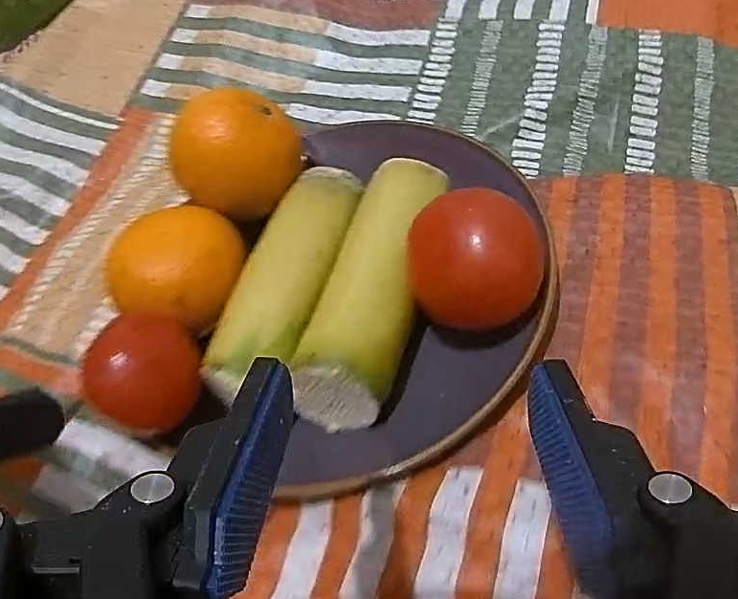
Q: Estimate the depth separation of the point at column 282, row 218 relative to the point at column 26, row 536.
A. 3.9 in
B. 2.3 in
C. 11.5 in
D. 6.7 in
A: D
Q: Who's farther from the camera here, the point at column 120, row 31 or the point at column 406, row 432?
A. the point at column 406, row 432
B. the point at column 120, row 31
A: B
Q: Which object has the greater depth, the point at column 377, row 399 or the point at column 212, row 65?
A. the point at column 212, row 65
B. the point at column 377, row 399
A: A
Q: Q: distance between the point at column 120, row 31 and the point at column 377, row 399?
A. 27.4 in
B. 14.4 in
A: B
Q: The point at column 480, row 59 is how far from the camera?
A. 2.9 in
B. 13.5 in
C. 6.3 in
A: B
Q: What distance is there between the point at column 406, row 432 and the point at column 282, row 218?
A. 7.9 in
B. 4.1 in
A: B
